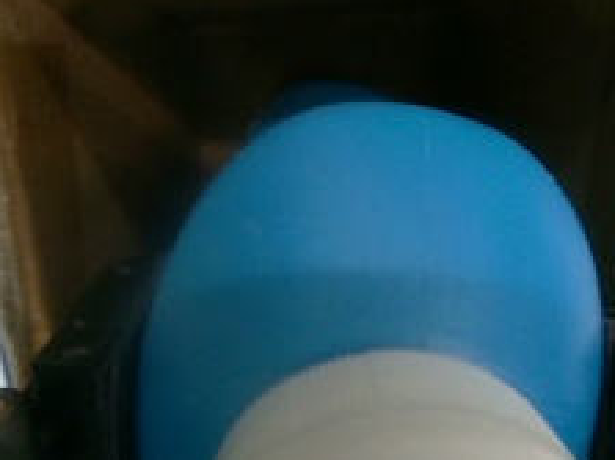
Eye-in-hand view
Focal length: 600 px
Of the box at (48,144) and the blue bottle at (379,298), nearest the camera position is the blue bottle.
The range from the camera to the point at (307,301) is 2.6 inches.
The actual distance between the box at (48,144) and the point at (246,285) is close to 1.8 inches.
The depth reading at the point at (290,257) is 2.6 inches.
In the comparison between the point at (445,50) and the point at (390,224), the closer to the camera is the point at (390,224).
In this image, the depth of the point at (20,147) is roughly 3.2 inches.
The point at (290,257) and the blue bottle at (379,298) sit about 0.4 inches from each other.
